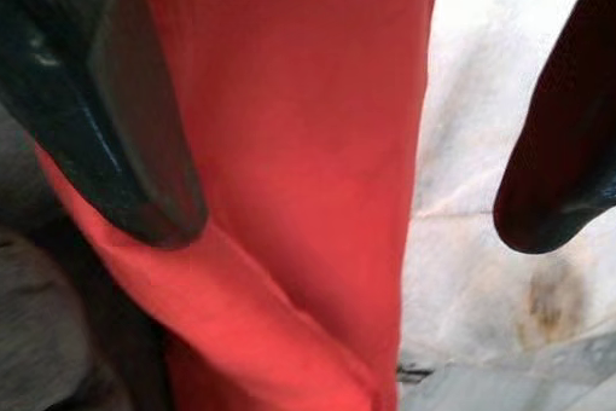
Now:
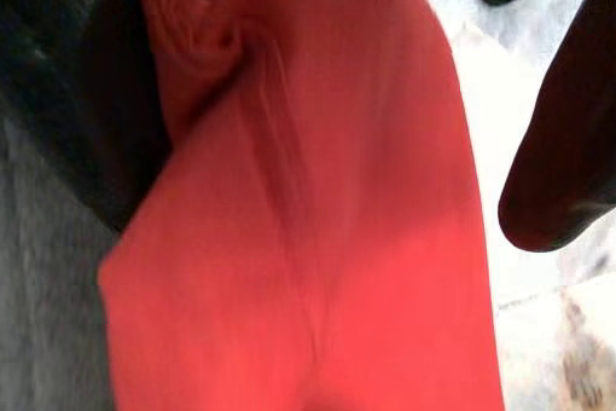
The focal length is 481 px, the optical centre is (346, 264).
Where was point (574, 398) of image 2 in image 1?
[532, 312]
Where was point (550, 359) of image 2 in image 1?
[520, 272]
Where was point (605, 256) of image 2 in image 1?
hidden
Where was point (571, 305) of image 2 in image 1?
hidden
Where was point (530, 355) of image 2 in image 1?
[502, 264]
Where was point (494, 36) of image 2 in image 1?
out of view
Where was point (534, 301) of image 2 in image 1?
hidden
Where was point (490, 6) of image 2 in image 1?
out of view
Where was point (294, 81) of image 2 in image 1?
out of view
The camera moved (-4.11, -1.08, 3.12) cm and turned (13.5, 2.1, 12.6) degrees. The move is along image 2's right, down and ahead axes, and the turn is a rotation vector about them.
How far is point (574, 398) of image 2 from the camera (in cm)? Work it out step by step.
In image 1: (532, 312)
Lens distortion: small
Corrected for the turn = (532, 312) rotated by (-13.5, -2.1, -12.6) degrees = (538, 387)
Disparity in x = 538 - 574 = -36 px
Pixels from centre = 538 - 346 = 192 px
Depth = (focal length × move right - pixels from centre × move ahead) / disparity = (481 × (-4.11) - 192 × 3.12) / (-36) = (-1976.91 - 599.04) / (-36) = -2575.95 / (-36) = 71.6 cm
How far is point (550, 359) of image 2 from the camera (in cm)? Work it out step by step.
In image 1: (520, 272)
Lens distortion: small
Corrected for the turn = (520, 272) rotated by (-13.5, -2.1, -12.6) degrees = (514, 349)
Disparity in x = 514 - 550 = -36 px
Pixels from centre = 514 - 346 = 168 px
Depth = (focal length × move right - pixels from centre × move ahead) / disparity = (481 × (-4.11) - 168 × 3.12) / (-36) = (-1976.91 - 524.16) / (-36) = -2501.07 / (-36) = 69.5 cm
